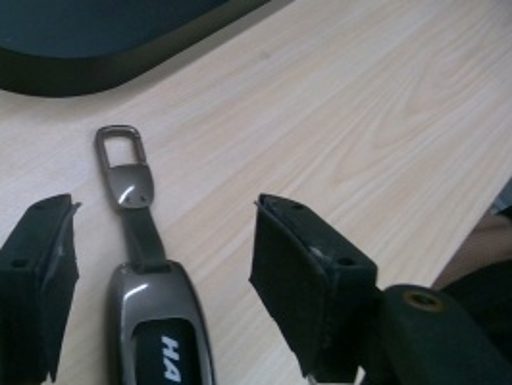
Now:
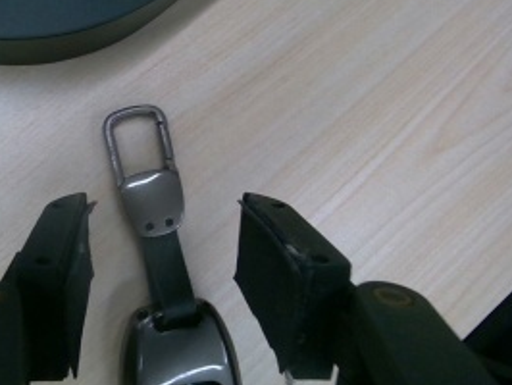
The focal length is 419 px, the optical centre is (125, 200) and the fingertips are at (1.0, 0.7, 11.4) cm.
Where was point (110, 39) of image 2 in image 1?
[101, 85]
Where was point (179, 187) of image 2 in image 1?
[151, 180]
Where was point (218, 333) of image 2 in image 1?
[186, 284]
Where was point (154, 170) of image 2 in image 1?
[133, 165]
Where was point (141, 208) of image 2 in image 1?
[122, 188]
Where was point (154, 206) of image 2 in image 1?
[132, 187]
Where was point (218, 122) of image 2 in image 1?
[177, 145]
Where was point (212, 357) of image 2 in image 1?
[181, 299]
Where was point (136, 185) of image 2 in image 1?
[119, 172]
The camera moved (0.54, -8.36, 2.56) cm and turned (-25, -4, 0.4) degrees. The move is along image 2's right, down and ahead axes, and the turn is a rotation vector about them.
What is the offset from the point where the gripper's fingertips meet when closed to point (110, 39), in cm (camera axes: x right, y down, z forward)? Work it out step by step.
Same point in image 1: (101, 85)
Lens distortion: small
With the camera's turn undone = (101, 85) rotated by (25, 4, -0.4) degrees = (127, -155)
Shift in y = -155 - 39 = -194 px
Pixels from centre = -155 - 200 = -355 px
Depth = (focal length × move down - pixels from centre × move ahead) / shift = (419 × (-8.36) - (-355) × 2.56) / (-194) = (-3502.84 - (-908.8)) / (-194) = -2594.04 / (-194) = 13.4 cm
Right of the camera = (x - centre x) × depth / focal length = (110 - 125) × 13.4 / 419 = -0.5 cm
Down from the camera = (y - centre y) × depth / focal length = (39 - 200) × 13.4 / 419 = -5.1 cm
From the fingertips = (right, down, depth) - fingertips = (-0.5, -5.1, 13.4) - (1.0, 0.7, 11.4) = (-1.5, -5.8, 2.0) cm
Between the fingers? no
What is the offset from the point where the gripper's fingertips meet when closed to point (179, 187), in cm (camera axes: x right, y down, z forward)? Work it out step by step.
Same point in image 1: (151, 180)
Lens distortion: small
With the camera's turn undone = (151, 180) rotated by (25, 4, -0.4) degrees = (185, -22)
Shift in y = -22 - 187 = -209 px
Pixels from centre = -22 - 200 = -222 px
Depth = (focal length × move down - pixels from centre × move ahead) / shift = (419 × (-8.36) - (-222) × 2.56) / (-209) = (-3502.84 - (-568.32)) / (-209) = -2934.52 / (-209) = 14.0 cm
Right of the camera = (x - centre x) × depth / focal length = (179 - 125) × 14.0 / 419 = 1.8 cm
Down from the camera = (y - centre y) × depth / focal length = (187 - 200) × 14.0 / 419 = -0.4 cm
From the fingertips = (right, down, depth) - fingertips = (1.8, -0.4, 14.0) - (1.0, 0.7, 11.4) = (0.8, -1.1, 2.6) cm
Between the fingers? no
